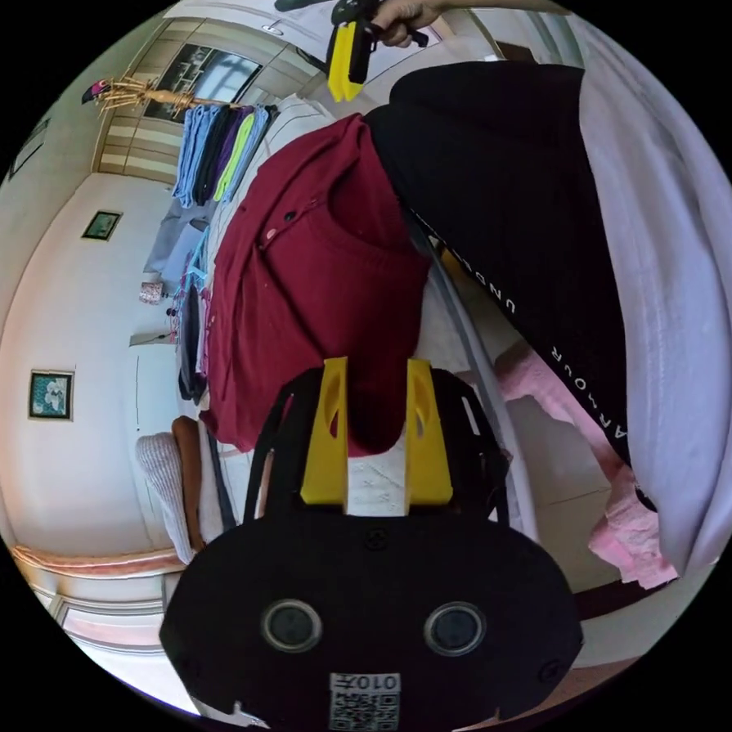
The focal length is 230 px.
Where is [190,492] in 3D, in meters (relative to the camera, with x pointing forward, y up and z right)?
(0.467, -0.353, -0.488)

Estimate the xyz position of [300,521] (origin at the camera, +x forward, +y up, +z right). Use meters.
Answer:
(0.050, -0.040, -0.017)

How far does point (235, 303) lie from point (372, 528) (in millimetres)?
430

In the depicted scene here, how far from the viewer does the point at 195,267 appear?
37.61 inches

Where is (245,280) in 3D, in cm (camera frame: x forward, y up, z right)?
(34.8, 14.7, -20.7)

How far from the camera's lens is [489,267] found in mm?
192

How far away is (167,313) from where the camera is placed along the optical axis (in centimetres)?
213.0

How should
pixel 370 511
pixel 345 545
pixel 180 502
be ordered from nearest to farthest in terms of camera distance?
pixel 345 545, pixel 370 511, pixel 180 502

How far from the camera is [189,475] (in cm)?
48.7

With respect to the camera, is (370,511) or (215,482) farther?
(215,482)

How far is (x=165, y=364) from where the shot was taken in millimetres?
1936

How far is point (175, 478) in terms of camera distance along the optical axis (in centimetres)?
45.0

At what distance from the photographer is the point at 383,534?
1.89 inches

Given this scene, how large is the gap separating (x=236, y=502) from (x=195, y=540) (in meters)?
0.189

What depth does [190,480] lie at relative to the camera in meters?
0.484

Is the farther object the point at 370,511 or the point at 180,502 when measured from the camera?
the point at 180,502

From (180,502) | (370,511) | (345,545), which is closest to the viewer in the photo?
(345,545)

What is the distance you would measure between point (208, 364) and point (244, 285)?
15.23 inches

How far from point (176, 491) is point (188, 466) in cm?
8.4

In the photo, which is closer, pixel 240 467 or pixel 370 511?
pixel 370 511

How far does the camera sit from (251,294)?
0.332 m

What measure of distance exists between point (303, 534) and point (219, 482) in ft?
2.358
